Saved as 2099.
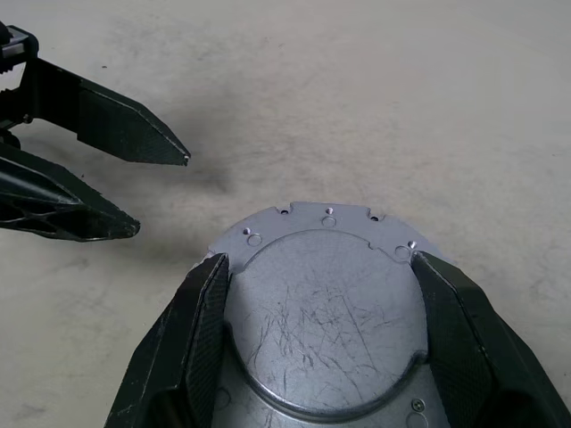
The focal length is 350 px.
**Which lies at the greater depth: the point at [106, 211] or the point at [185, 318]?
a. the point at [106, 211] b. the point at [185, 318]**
a

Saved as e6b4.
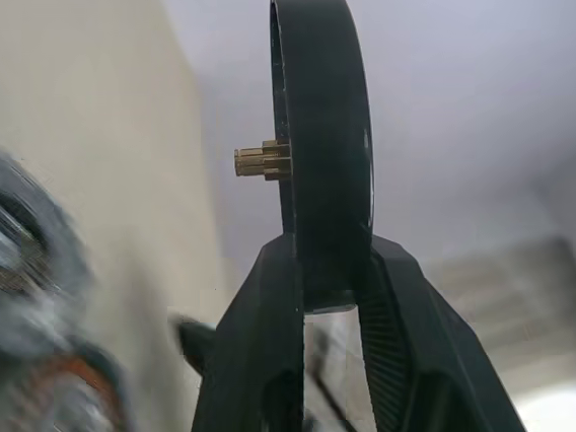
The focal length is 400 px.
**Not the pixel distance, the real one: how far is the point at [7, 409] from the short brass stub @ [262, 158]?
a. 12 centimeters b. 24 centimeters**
a

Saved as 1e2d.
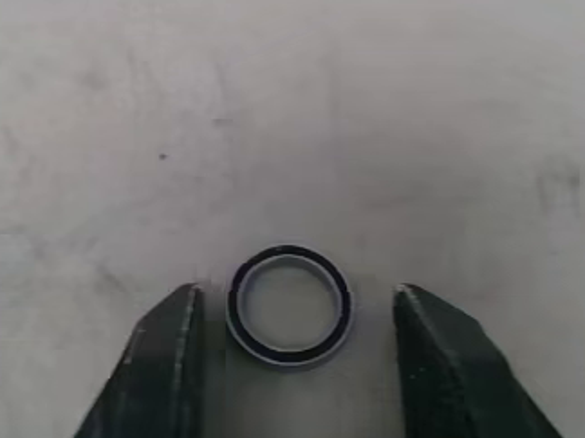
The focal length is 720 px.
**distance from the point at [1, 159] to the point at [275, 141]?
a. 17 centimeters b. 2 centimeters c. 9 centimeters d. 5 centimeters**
d

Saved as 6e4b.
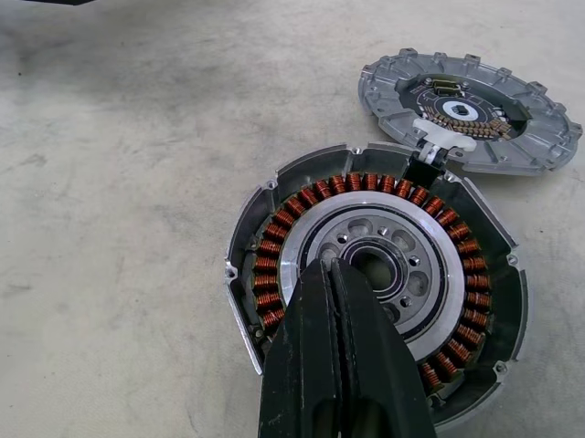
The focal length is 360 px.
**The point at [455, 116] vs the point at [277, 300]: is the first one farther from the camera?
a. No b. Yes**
b

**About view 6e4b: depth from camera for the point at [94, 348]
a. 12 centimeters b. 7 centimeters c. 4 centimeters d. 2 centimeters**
a

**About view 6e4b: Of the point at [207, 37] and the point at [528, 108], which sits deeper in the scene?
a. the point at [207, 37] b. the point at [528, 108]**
a

